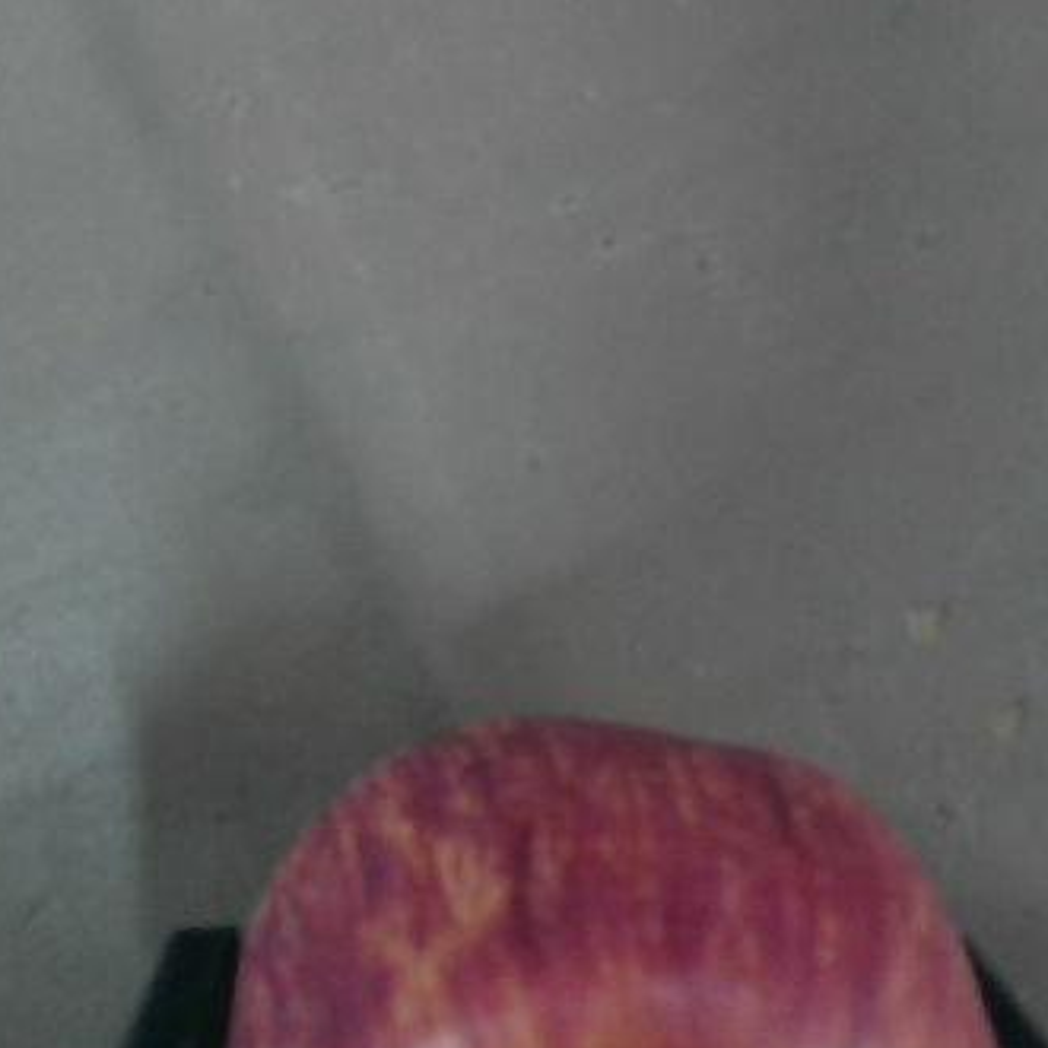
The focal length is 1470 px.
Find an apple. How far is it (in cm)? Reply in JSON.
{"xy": [608, 1008], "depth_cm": 9.6}
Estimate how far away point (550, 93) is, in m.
0.14
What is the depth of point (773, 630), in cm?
14.5
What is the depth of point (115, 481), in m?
0.14
